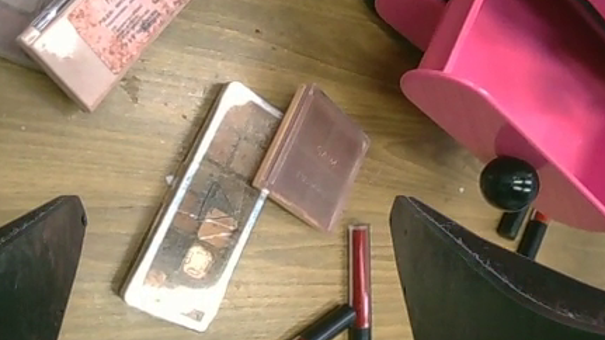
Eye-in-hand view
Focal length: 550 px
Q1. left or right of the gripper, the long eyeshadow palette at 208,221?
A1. left

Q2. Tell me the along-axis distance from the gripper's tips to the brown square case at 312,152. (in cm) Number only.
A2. 11.9

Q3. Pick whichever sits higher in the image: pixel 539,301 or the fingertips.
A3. the fingertips

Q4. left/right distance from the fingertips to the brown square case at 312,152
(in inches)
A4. right by 1.5

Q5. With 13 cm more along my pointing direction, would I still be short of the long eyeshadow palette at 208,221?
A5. no

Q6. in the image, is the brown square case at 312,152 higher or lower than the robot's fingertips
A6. higher

